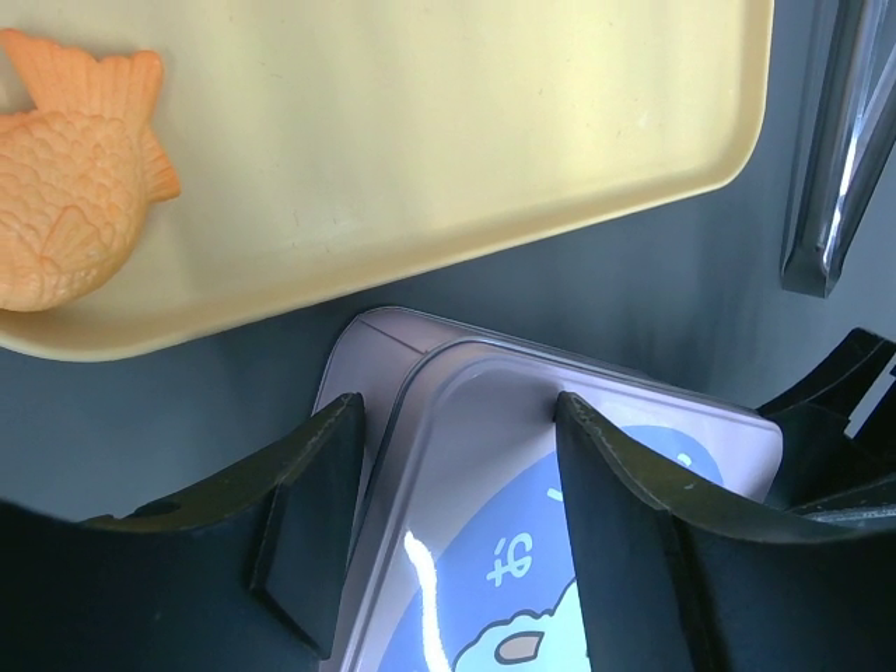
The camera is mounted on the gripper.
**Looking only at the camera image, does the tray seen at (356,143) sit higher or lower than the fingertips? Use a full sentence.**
The tray seen at (356,143) is higher in the camera image.

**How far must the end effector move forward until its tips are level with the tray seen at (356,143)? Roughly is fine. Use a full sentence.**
Along where the gripper points, the separation between its tips and the tray seen at (356,143) is 0.06 m.

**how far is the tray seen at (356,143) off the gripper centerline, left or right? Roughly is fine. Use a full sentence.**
The TCP must translate sideways to align with the tray seen at (356,143), by 0.03 m left.

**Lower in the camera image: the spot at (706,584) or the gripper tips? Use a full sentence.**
In the camera image, the spot at (706,584) appears lower than the gripper tips.

